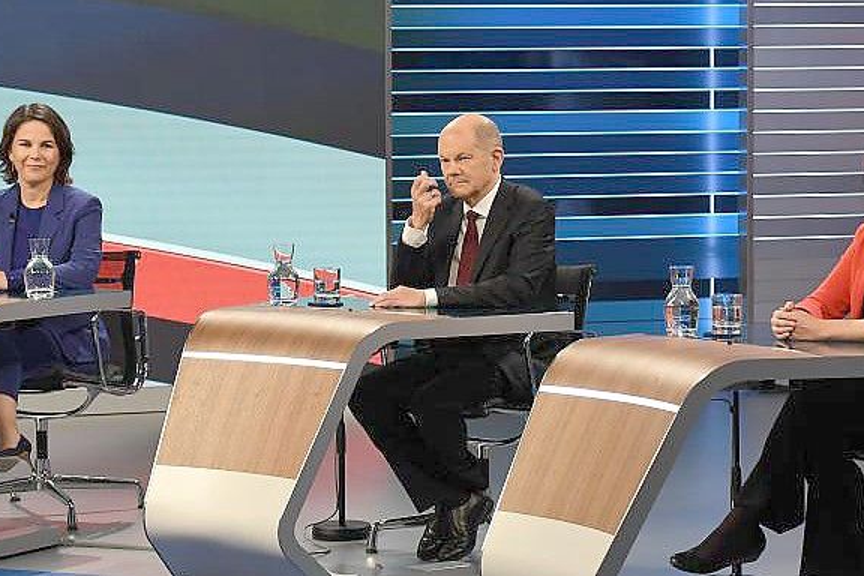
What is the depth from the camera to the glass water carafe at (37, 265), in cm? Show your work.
Edges: (38, 237), (38, 300)
Actual size across the line of sight ~ 17.6 cm
Apparent size = 300 - 237 = 63 px
Focal length ~ 3580 px
Depth = focal length * actual size / apparent size = 3580 * 17.6 / 63 = 1000.1 cm
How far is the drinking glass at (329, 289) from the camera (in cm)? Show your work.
Edges: (327, 267), (327, 306)
Actual size across the line of sight ~ 10.7 cm
Apparent size = 306 - 267 = 39 px
Depth = focal length * actual size / apparent size = 3580 * 10.7 / 39 = 982.2 cm
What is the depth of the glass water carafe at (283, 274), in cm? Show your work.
Edges: (282, 247), (282, 305)
Actual size across the line of sight ~ 16.1 cm
Apparent size = 305 - 247 = 58 px
Depth = focal length * actual size / apparent size = 3580 * 16.1 / 58 = 993.8 cm
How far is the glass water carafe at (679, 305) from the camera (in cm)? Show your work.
Edges: (681, 264), (681, 337)
Actual size across the line of sight ~ 17.4 cm
Apparent size = 337 - 264 = 73 px
Depth = focal length * actual size / apparent size = 3580 * 17.4 / 73 = 853.3 cm
